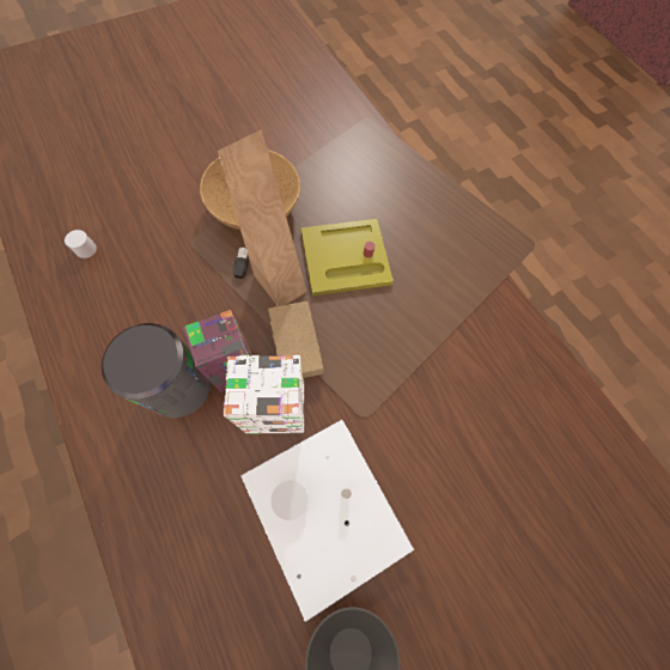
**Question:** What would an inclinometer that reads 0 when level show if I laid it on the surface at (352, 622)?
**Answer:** About 46°.

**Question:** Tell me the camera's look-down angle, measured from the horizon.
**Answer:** About 69°.

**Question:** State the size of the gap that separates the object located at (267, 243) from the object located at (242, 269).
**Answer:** About 0.9 cm.

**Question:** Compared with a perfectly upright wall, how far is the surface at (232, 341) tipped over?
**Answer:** About 90°.

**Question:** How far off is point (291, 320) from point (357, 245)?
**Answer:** About 14.4 cm.

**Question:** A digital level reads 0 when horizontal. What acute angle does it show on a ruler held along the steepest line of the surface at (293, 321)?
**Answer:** About 0°.

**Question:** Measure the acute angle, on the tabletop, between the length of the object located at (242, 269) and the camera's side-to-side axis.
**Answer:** About 85°.

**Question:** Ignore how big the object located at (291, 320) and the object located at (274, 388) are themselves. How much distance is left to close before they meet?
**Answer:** About 0.5 cm.

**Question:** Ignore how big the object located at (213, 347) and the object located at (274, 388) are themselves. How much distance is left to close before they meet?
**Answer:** About 0.8 cm.

